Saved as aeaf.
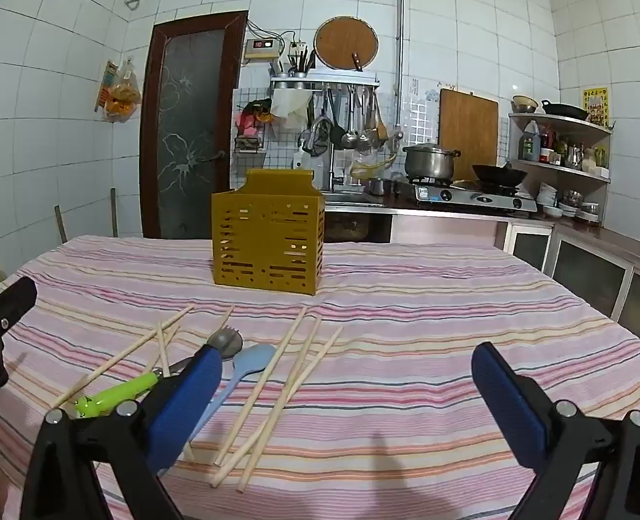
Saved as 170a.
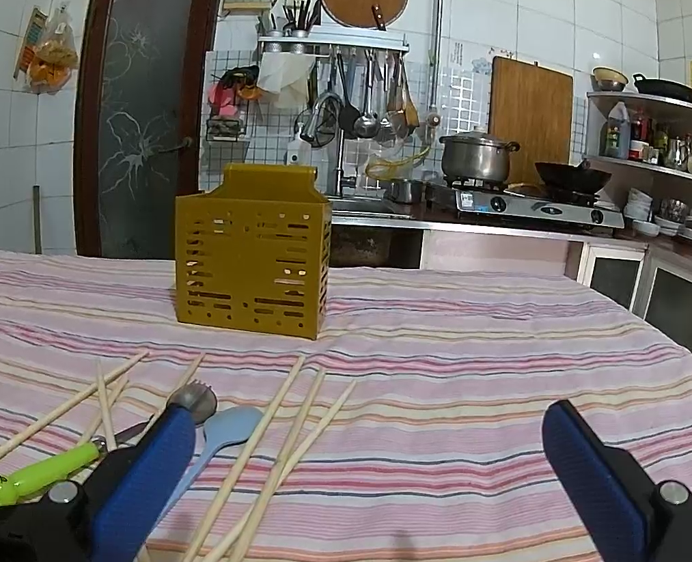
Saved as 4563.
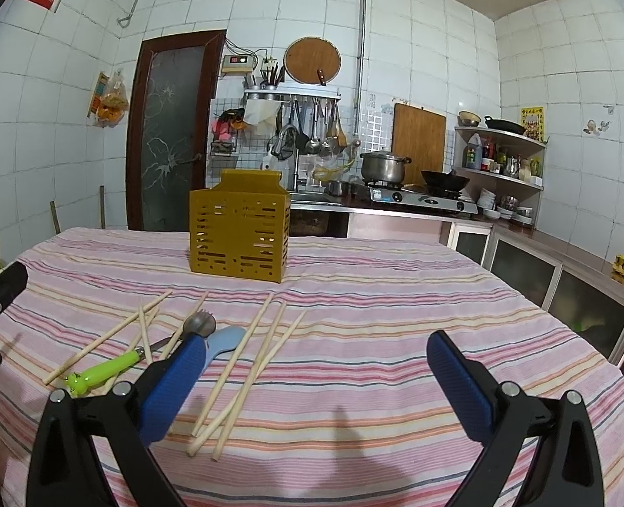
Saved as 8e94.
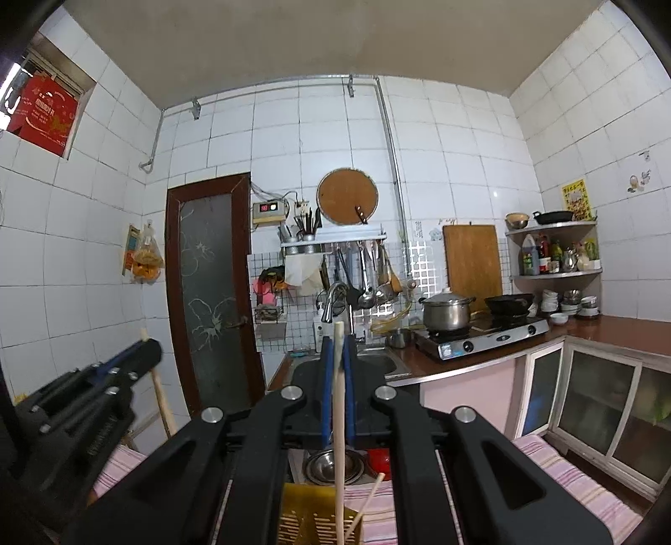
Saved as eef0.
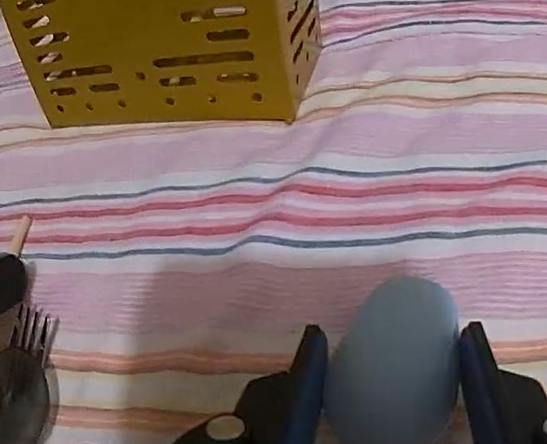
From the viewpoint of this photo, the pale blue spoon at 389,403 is 0.103 m away.
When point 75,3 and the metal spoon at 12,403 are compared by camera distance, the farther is point 75,3.
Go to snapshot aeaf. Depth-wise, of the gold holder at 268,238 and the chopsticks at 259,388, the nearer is the chopsticks.
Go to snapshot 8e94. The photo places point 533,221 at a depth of 1.424 m.
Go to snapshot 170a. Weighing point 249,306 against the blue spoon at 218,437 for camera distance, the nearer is the blue spoon at 218,437.
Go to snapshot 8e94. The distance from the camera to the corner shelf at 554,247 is 1.345 m.
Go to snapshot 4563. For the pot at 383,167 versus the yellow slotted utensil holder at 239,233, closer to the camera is the yellow slotted utensil holder.
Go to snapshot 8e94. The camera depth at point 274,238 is 1.506 m.
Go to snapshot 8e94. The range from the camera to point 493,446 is 0.048 m.
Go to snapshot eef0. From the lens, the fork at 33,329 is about 0.171 m away.
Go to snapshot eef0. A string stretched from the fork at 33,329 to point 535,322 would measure 0.177 m.
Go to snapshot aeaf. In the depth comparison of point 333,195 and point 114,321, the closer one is point 114,321.
